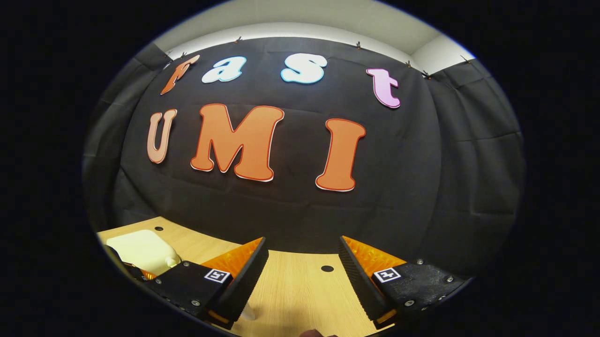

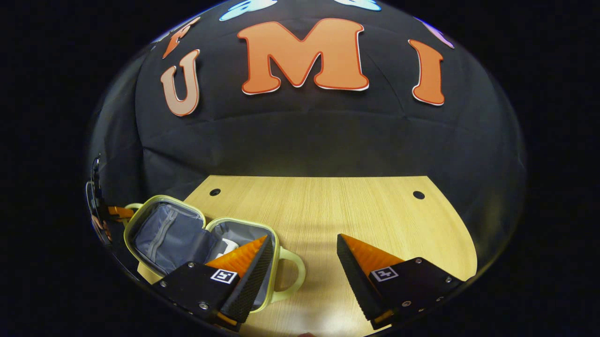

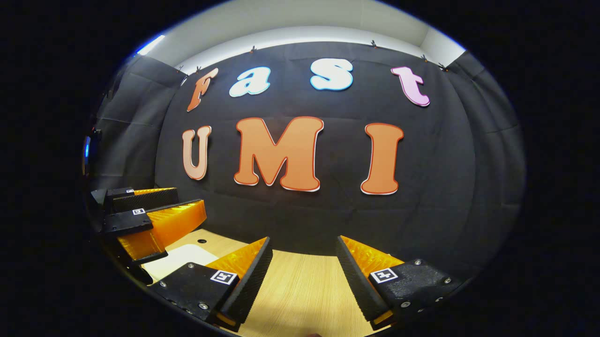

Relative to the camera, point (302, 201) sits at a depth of 60.0 centimeters.
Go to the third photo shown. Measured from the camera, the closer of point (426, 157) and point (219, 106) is point (426, 157).
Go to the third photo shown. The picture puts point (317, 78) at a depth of 49.6 centimeters.
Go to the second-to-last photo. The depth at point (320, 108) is 43.5 centimeters.
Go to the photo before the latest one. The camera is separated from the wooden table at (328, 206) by 49.6 centimeters.
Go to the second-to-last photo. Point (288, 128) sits 50.0 centimeters from the camera.
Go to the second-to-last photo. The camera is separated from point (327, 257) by 34.0 centimeters.
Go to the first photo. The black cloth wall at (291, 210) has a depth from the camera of 58.4 centimeters.
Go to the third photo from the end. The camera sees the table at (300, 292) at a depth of 39.1 centimeters.
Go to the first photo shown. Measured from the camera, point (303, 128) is 52.0 centimeters away.
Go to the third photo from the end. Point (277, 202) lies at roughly 57.6 centimeters from the camera.
